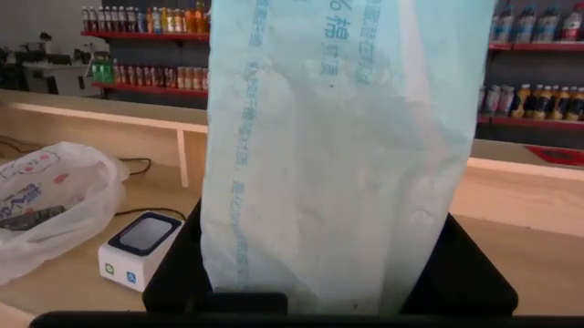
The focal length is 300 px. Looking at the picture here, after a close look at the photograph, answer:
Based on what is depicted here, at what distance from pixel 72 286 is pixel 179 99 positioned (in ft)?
7.757

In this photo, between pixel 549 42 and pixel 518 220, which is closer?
pixel 518 220

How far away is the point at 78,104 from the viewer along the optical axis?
0.865 m

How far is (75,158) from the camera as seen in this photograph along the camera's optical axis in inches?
24.33

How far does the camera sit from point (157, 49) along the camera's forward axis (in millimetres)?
2538

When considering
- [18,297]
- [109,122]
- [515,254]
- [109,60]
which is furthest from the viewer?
[109,60]

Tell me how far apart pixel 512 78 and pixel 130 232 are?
232.0 cm

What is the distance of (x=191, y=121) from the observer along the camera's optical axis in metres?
0.715

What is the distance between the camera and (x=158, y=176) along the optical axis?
81.3cm

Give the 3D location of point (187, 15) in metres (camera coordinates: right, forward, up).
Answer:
(-0.766, 2.178, 1.096)

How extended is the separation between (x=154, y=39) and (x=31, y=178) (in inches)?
88.98

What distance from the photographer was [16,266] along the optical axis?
44.3cm

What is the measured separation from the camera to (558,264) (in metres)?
0.550

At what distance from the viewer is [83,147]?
0.617 metres

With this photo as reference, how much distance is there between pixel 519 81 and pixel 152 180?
223.6cm

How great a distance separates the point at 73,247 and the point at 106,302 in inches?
5.33

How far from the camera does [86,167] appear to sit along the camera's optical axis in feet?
2.151

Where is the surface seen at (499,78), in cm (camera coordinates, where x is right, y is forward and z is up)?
(135.4, 195.0, 56.8)

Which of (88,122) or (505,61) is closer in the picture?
(88,122)

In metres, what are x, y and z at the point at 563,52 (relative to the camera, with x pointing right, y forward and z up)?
(1.626, 1.796, 0.682)

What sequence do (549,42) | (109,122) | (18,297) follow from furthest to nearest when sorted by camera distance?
(549,42), (109,122), (18,297)

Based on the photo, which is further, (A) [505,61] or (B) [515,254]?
(A) [505,61]

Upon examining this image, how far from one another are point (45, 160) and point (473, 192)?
2.899 ft
